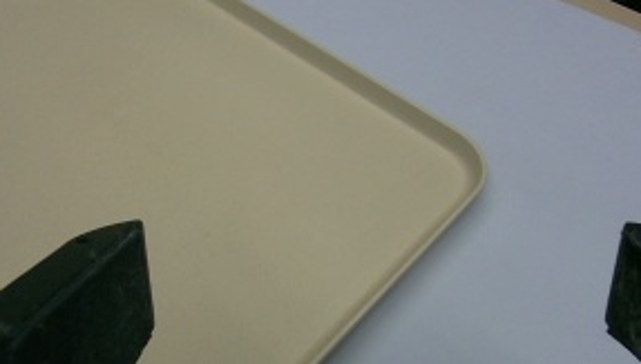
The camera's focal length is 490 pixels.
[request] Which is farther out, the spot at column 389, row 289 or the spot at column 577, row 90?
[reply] the spot at column 577, row 90
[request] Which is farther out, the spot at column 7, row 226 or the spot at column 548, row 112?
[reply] the spot at column 548, row 112
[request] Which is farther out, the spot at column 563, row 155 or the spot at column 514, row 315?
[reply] the spot at column 563, row 155
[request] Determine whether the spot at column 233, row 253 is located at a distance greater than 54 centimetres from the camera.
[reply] nope
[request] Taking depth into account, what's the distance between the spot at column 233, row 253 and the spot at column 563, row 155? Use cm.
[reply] 21.1 centimetres
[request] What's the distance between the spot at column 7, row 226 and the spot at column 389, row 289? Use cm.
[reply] 18.5 centimetres
